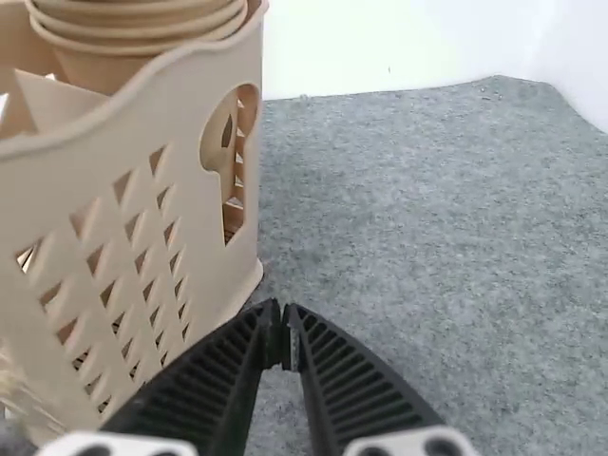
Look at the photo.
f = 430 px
Of pixel (344, 24) and the basket @ (123, 189), the one nearer the lens is the basket @ (123, 189).
Pixel (520, 135) appears at a camera distance of 0.442 m.
Relative to the camera, pixel (161, 208) sits at a depth of 0.153 m.
Out of pixel (115, 261) and pixel (164, 433), the one further from the camera is pixel (115, 261).
The camera's distance to pixel (378, 142) comes out to 0.415 m.
